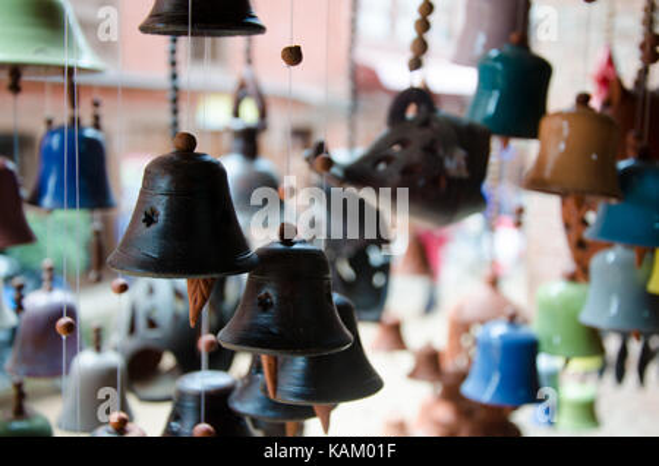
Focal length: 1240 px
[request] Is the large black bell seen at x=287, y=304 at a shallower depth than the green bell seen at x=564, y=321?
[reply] yes
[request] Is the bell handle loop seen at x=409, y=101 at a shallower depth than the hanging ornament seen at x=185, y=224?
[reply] no
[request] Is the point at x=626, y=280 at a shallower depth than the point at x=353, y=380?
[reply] no
